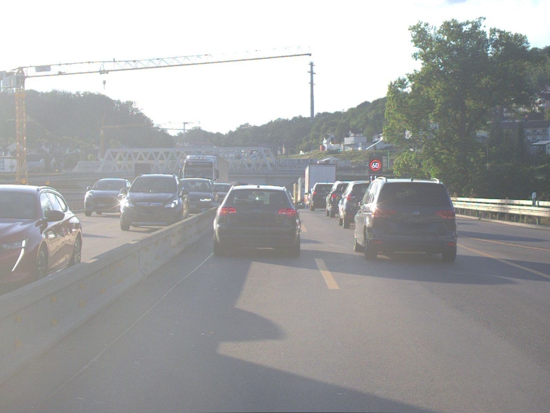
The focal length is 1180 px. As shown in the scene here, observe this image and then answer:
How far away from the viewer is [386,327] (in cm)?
1231

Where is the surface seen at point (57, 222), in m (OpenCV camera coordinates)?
(-2.98, 0.22, 16.14)

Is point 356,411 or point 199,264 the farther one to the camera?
point 199,264

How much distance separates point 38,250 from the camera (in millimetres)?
15437

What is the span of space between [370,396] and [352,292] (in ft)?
24.9

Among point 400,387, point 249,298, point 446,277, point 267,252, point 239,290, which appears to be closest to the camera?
point 400,387

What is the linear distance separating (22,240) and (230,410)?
809 centimetres

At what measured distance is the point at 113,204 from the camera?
48.3m

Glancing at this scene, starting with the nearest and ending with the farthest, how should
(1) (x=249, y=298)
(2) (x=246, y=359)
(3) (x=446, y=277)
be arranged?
(2) (x=246, y=359) → (1) (x=249, y=298) → (3) (x=446, y=277)

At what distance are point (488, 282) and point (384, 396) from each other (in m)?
9.93

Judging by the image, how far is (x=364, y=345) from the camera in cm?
1094

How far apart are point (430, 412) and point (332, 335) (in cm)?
391

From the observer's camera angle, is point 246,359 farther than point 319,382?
Yes

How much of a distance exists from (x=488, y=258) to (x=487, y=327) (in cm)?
1174

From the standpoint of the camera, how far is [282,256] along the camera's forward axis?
902 inches

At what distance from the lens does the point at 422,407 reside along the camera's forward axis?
7.96 m

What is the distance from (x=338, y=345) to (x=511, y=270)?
10210 millimetres

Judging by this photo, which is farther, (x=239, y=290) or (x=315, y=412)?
(x=239, y=290)

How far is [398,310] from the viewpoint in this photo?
13855 millimetres

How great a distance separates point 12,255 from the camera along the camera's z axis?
50.0ft

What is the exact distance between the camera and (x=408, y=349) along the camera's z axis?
10.6 m

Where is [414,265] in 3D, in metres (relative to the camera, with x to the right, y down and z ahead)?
(2.52, 1.06, 21.27)

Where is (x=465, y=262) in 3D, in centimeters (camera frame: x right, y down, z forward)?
(359, 105, 2214)
